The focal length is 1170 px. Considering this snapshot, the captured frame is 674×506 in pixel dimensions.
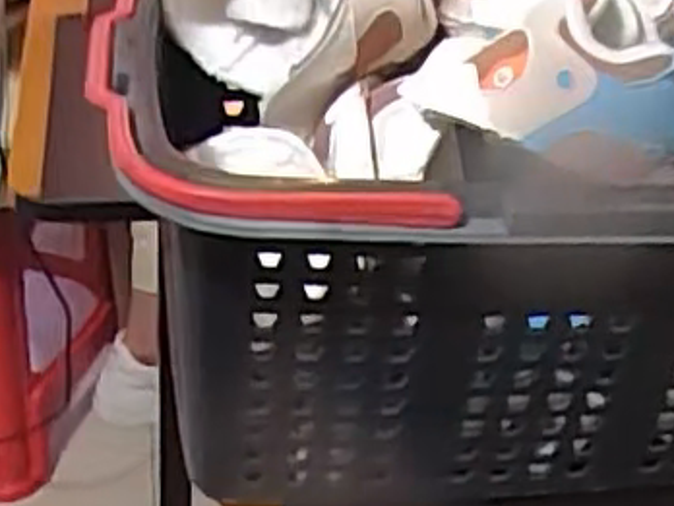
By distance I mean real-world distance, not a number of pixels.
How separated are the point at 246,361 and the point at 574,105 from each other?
17.0cm

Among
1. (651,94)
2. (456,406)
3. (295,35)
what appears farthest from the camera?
(295,35)

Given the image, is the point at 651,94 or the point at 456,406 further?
the point at 456,406

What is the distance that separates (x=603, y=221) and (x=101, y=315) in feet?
4.19

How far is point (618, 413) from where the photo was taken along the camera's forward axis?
0.52 m

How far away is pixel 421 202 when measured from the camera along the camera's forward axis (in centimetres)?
41.9

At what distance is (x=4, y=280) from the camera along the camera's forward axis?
1.40 meters

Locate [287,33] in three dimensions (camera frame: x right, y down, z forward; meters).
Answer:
(-0.024, -0.106, 0.562)

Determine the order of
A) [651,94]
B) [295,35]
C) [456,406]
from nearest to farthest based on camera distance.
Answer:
[651,94] < [456,406] < [295,35]

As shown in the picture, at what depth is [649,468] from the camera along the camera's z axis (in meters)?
0.55

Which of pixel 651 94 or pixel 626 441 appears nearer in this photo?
pixel 651 94

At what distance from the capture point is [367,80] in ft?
1.79

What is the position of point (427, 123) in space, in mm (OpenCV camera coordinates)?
(36, -52, 462)

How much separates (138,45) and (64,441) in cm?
116.3

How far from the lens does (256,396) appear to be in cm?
49.3

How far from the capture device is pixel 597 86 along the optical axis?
1.347ft

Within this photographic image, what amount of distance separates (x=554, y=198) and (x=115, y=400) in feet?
4.02

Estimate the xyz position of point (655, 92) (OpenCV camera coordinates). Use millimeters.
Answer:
(117, -59, 418)

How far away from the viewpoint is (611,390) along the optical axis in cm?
51.2

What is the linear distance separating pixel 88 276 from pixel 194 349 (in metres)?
1.16

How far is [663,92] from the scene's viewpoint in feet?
1.38

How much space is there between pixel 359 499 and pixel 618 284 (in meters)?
0.16
